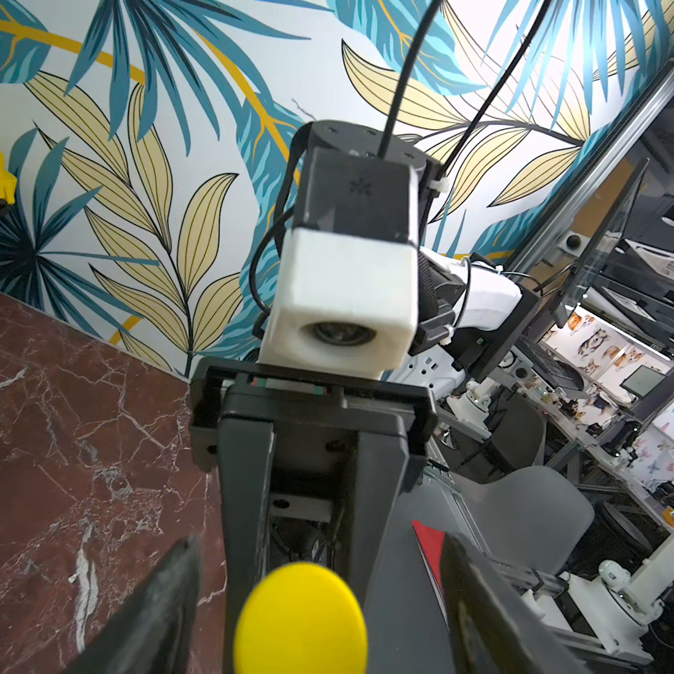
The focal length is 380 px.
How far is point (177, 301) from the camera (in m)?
0.700
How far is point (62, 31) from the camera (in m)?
0.515
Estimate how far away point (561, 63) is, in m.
0.609
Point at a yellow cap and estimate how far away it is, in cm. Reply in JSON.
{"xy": [300, 633], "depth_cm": 7.2}
